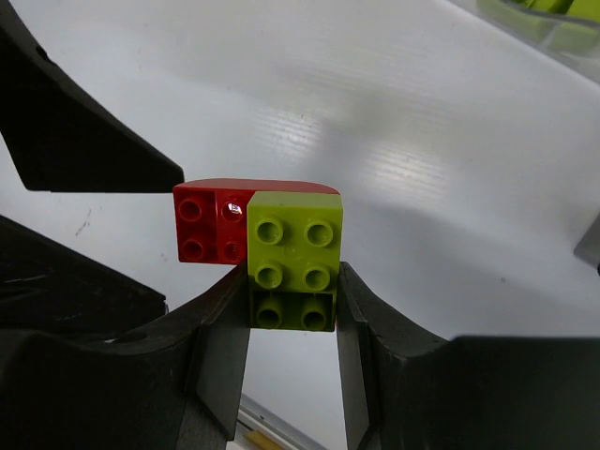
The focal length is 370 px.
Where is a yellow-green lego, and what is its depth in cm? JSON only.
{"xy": [294, 227], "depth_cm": 12.1}
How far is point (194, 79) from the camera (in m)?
0.35
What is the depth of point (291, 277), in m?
0.13
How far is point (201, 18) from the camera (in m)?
0.34
